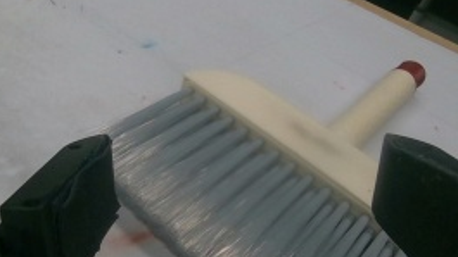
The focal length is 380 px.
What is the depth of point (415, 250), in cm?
8.4
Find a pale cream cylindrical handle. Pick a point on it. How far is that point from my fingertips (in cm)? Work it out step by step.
Where the fingertips would meet: at (245, 168), depth ≈ 11.2 cm
Pale cream cylindrical handle: at (367, 116), depth ≈ 22.0 cm
Forward = object depth - fingertip depth = 22.0 - 11.2 = 10.8 cm
Right of the fingertips ≈ 8.0 cm
Down from the fingertips ≈ -2.4 cm
Distance = √(forward² + right² + down²) = √(10.8² + 8.0² + (-2.4)²) = 13.7 cm
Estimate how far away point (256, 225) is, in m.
0.145
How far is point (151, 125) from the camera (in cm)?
17.3
